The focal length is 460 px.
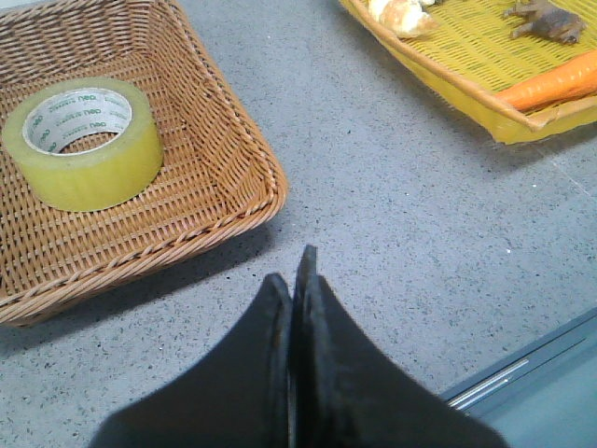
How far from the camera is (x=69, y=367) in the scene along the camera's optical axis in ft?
1.002

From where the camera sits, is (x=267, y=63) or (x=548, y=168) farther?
(x=267, y=63)

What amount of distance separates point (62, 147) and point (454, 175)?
353 mm

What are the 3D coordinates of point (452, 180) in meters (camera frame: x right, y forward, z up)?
(0.139, 0.416, 0.021)

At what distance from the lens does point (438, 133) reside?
45.4 centimetres

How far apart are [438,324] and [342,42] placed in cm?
36.4

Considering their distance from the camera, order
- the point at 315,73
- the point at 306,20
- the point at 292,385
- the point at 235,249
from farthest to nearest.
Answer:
1. the point at 306,20
2. the point at 315,73
3. the point at 235,249
4. the point at 292,385

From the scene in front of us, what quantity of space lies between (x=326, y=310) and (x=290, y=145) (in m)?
0.355

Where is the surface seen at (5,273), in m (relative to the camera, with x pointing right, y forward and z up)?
(-0.213, 0.334, -0.051)

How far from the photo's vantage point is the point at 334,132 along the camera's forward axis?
45.5cm

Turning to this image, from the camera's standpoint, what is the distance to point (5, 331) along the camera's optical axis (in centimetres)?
32.0

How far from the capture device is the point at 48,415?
286mm

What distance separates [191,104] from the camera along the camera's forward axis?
0.428 metres

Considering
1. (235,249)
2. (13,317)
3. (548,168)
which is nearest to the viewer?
(13,317)

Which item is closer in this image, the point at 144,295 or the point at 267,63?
the point at 144,295

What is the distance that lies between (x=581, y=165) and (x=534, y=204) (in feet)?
0.250

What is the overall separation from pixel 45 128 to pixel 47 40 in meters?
0.144

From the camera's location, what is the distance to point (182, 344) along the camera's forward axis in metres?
0.316

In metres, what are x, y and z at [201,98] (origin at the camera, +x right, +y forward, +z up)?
(-0.087, 0.409, 0.093)

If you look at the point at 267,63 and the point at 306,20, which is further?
the point at 306,20

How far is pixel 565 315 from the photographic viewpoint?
33.4 cm

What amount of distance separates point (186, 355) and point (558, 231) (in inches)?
12.19

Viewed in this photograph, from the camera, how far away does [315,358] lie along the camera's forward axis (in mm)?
80
